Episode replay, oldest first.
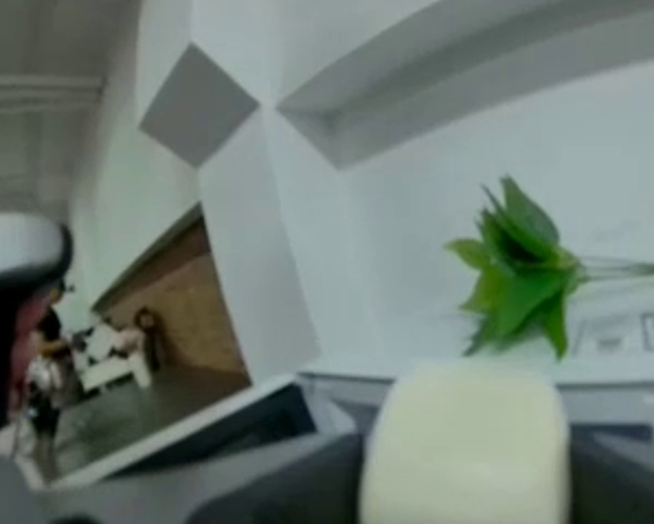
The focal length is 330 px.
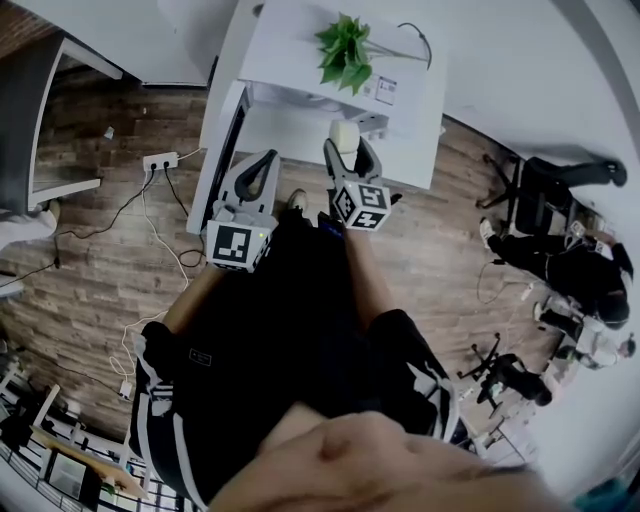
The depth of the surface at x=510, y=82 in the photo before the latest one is 50.4 centimeters.
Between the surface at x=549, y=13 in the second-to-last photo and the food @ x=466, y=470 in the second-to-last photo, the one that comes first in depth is the food @ x=466, y=470 in the second-to-last photo.
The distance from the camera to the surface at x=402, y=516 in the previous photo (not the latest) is 7.1 centimeters.
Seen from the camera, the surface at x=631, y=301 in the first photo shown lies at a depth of 18.3 centimeters.
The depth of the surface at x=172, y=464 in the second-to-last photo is 24.9 centimeters.
